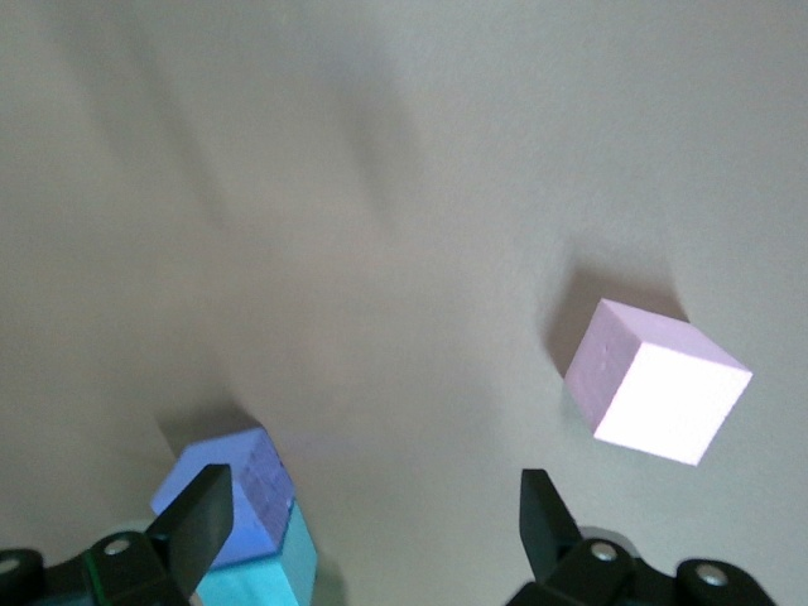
Prompt: Making a two-panel strip of the pink block at (655, 398) and the purple block at (263, 490) arranged as they are in the photo, which panel goes on the left, the pink block at (655, 398) or the purple block at (263, 490)?
Response: the purple block

Prompt: If the teal block at (272, 573) were turned to face the pink block at (655, 398), would it be facing to the left or right in the photo?
Response: right

Prompt: If the picture loses rows of pixels from its bottom, does the pink block at (655, 398) outlast the purple block at (263, 490)?
Response: yes

Prompt: Would pushing the teal block at (272, 573) toward the gripper mean moving it leftward in the camera's view?
Response: no

